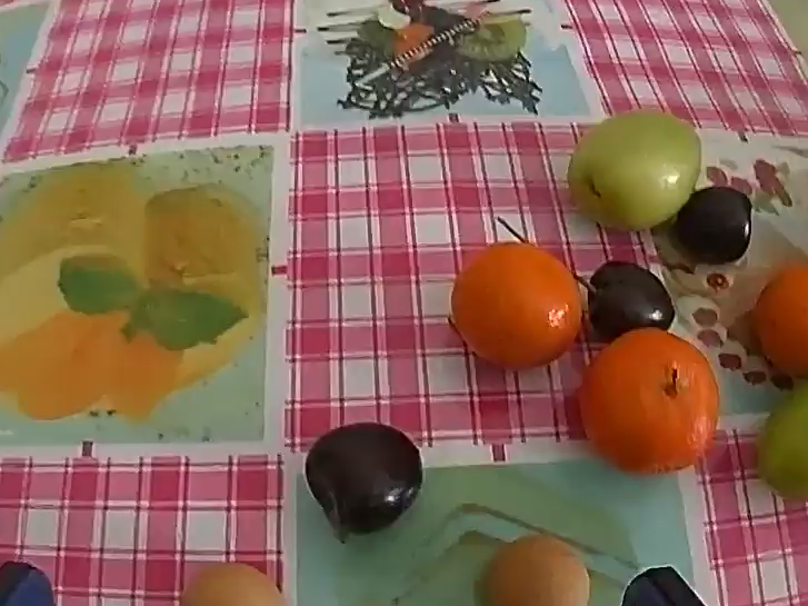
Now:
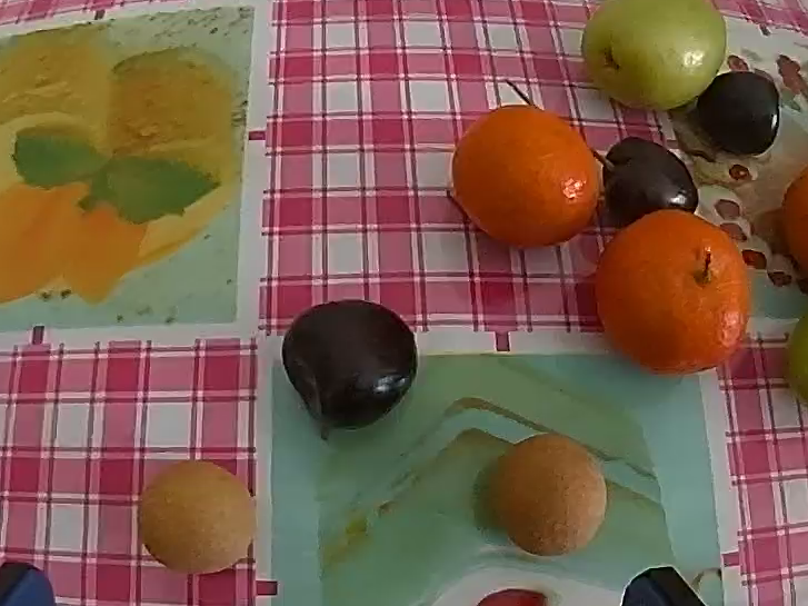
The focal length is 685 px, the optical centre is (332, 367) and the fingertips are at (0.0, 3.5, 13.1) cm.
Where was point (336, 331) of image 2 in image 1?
[352, 451]
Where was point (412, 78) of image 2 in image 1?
[417, 212]
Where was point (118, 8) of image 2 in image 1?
[149, 144]
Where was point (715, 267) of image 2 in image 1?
[683, 380]
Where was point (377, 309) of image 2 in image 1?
[387, 430]
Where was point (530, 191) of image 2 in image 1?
[518, 323]
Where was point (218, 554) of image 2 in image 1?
out of view
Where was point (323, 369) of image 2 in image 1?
[341, 484]
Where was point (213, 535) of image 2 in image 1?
out of view
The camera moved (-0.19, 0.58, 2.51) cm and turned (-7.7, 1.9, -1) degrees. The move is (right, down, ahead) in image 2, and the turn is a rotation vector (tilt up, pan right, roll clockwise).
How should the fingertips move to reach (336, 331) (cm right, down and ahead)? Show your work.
In image 1: (352, 451)
Lens distortion: small
With the camera's turn undone = (352, 451) rotated by (7.7, -1.9, 1) degrees = (329, 359)
Shift in y = 359 - 331 = 28 px
Pixels from centre = 359 - 367 = -8 px
Depth = (focal length * move down - pixels from centre * move ahead) / shift = (685 * 0.58 - (-8) * 2.51) / 28 = (397.3 - (-20.08)) / 28 = 417.38 / 28 = 14.9 cm
Right of the camera = (x - centre x) * depth / focal length = (336 - 332) * 14.9 / 685 = 0.1 cm
Down from the camera = (y - centre y) * depth / focal length = (331 - 367) * 14.9 / 685 = -0.8 cm
From the fingertips = (right, down, depth) - fingertips = (0.1, -0.8, 14.9) - (0.0, 3.5, 13.1) = (0.1, -4.3, 1.8) cm
Would closing now pinch that exact spot? no
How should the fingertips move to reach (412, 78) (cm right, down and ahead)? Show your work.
In image 1: (417, 212)
Lens distortion: too large to triangulate
Depth by eye ≈ 19.7 cm
Right of the camera ≈ 2.5 cm
Down from the camera ≈ -8.9 cm
From the fingertips = (right, down, depth) - fingertips = (2.5, -8.9, 19.7) - (0.0, 3.5, 13.1) = (2.5, -12.4, 6.6) cm
Would closing now pinch that exact spot? no
